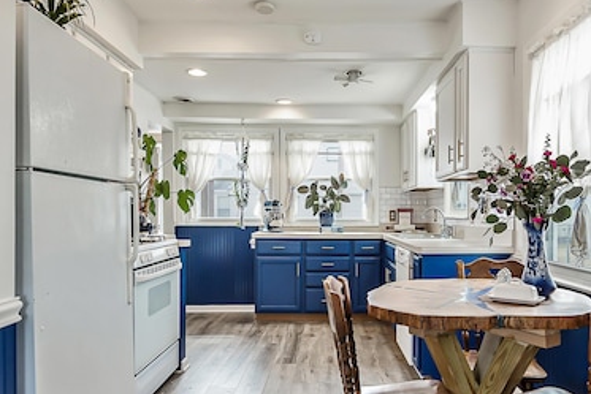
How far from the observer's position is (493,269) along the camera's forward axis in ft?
7.98

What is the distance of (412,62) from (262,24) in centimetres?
129

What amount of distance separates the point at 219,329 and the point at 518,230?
9.77ft

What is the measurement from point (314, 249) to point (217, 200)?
1548mm

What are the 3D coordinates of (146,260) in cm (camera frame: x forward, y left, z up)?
(273, 83, -37)

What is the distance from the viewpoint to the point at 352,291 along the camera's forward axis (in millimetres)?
4944

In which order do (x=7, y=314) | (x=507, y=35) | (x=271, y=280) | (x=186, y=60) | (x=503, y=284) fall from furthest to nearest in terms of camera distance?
(x=271, y=280) → (x=186, y=60) → (x=507, y=35) → (x=503, y=284) → (x=7, y=314)

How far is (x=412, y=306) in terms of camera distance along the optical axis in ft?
5.20

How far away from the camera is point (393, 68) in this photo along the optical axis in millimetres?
4125

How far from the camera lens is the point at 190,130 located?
5905 mm

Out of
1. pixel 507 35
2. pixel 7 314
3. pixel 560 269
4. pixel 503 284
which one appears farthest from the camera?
pixel 507 35

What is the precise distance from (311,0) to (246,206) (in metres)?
3.18

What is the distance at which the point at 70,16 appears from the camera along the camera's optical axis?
5.85 feet

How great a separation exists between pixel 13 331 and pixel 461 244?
8.73 ft

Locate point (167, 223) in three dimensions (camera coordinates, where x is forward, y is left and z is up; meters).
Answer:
(5.77, 1.50, -0.34)

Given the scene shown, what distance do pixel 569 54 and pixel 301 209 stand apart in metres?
3.92

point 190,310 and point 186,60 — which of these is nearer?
point 186,60

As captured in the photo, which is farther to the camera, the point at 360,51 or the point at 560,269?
the point at 360,51

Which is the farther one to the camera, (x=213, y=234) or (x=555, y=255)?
(x=213, y=234)

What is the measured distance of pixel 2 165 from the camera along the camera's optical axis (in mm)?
1373

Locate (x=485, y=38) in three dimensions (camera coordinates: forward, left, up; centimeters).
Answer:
(295, -122, 100)

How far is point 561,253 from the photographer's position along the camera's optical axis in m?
2.38

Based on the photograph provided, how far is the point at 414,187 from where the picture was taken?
16.6ft
